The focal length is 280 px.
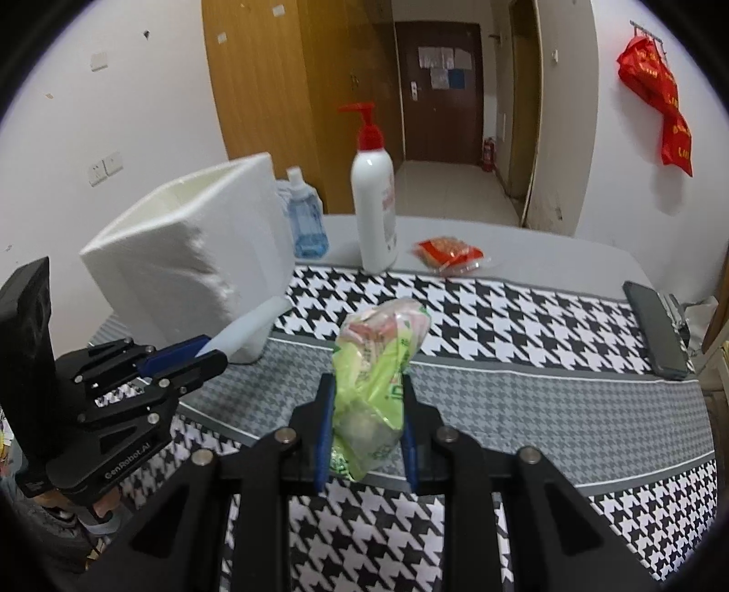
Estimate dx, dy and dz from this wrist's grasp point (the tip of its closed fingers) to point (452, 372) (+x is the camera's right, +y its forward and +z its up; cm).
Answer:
(7.5, 10.3, -1.8)

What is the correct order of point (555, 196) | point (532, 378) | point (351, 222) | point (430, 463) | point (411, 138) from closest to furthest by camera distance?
point (430, 463) → point (532, 378) → point (351, 222) → point (555, 196) → point (411, 138)

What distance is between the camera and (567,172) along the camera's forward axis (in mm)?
1009

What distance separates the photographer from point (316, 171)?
1294mm

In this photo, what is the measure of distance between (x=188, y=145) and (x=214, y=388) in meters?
1.41

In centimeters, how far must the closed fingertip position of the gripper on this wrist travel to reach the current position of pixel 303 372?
13.4

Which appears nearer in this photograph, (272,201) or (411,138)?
(272,201)

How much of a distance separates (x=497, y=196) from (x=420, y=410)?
280.9 centimetres

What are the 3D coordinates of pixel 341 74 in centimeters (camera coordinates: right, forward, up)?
(-14.7, 123.3, 141.7)

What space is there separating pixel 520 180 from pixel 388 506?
2.84 meters

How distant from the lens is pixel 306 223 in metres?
0.36

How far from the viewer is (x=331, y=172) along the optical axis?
1404mm

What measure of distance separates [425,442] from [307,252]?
347mm

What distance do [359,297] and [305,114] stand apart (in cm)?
123.0

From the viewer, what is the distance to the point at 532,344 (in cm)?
24.1

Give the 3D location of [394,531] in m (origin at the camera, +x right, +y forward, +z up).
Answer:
(0.020, 0.143, -0.148)

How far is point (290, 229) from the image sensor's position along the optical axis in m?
0.36

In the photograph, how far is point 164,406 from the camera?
4.77 inches

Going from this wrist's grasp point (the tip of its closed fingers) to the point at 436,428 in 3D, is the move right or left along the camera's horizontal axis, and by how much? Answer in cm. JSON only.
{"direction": "right", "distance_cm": 2.2}

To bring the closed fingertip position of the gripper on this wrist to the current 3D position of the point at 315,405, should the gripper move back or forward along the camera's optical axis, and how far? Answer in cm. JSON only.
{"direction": "back", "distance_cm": 3.3}

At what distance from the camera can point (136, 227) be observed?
157mm

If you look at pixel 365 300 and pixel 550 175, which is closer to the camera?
pixel 365 300

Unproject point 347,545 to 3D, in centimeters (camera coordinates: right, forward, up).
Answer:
(-1.2, 13.7, -15.8)

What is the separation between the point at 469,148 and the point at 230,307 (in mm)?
3767

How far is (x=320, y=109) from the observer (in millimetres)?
1128

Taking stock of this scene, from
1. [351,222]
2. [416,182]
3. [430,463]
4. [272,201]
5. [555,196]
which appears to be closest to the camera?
[430,463]

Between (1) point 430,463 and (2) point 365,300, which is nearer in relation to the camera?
(1) point 430,463
